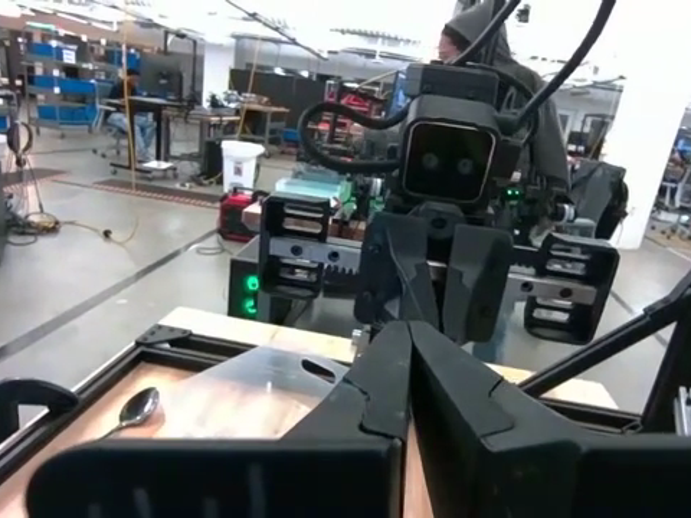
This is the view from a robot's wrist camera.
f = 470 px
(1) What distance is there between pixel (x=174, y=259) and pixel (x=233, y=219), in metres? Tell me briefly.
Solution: roughly 0.70 m
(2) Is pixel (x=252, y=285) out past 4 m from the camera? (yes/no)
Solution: No.
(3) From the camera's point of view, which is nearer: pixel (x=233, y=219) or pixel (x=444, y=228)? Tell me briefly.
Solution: Looks like pixel (x=444, y=228).
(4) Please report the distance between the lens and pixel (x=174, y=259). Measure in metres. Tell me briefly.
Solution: Looks like 3.56 m.
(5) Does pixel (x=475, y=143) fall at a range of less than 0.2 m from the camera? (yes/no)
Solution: No.
